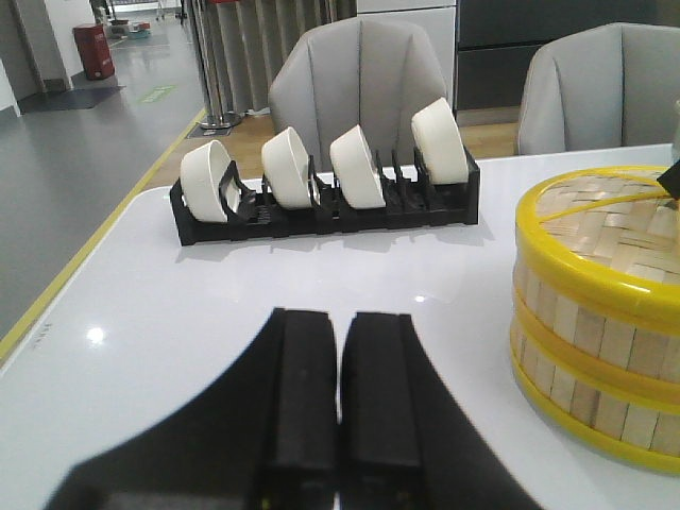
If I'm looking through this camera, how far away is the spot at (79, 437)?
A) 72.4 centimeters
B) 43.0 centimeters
B
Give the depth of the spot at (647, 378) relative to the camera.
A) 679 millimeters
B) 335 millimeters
B
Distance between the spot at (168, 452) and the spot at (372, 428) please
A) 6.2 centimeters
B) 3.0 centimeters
B
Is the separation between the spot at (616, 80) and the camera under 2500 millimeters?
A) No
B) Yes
B
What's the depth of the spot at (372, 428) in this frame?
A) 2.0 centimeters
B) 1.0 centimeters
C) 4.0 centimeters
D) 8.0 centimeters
D
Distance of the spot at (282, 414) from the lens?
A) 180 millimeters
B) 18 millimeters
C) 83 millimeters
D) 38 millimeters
C
